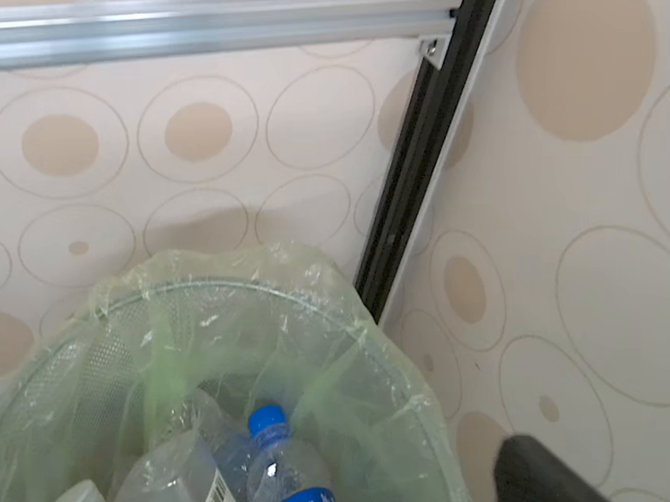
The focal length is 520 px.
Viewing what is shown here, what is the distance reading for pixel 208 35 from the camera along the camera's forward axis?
33.2 centimetres

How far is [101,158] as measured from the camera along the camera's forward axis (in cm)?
40.1

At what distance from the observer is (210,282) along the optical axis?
1.200ft

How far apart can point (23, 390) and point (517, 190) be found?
1.229 ft

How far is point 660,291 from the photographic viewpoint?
14.06 inches

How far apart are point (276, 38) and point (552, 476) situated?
32.0 cm

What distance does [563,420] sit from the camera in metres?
0.450

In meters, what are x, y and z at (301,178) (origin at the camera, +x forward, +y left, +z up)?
(0.506, 0.035, 0.068)

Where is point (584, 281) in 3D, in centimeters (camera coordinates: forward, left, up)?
(40.4, -16.5, -1.5)

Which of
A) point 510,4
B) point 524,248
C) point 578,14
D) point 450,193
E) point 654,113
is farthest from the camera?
point 450,193

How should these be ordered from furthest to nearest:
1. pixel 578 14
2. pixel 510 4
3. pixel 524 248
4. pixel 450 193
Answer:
pixel 450 193 → pixel 524 248 → pixel 510 4 → pixel 578 14

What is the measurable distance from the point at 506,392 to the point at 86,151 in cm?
40.2

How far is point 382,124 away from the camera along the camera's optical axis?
0.498m

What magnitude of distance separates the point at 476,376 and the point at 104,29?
16.85 inches

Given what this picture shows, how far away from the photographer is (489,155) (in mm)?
460

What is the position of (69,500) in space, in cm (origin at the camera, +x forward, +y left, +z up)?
(34.0, 17.5, -15.1)

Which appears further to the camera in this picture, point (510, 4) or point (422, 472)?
point (510, 4)

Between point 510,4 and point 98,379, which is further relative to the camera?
point 510,4

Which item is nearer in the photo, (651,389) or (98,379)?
(98,379)

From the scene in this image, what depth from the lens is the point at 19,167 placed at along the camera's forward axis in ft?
1.228

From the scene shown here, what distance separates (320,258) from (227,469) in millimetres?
173

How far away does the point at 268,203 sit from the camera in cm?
51.1

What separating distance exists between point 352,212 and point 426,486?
0.948ft
